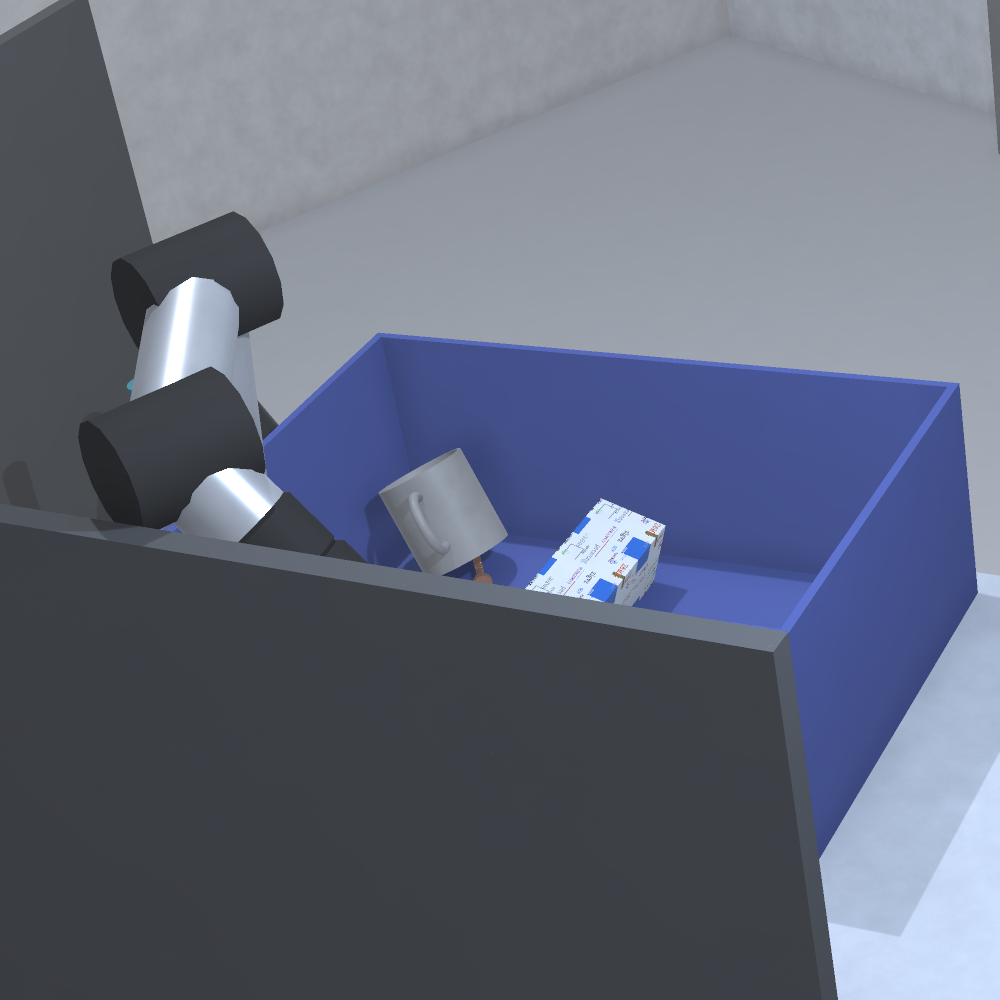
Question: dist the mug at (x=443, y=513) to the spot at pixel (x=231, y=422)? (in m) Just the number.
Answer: 0.8

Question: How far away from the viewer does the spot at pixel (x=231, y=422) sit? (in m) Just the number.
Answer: 1.6

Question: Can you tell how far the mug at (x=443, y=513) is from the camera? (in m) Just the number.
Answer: 2.4

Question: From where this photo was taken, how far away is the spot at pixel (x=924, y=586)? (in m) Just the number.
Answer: 2.1

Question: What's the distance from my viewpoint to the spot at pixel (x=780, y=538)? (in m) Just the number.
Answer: 2.3

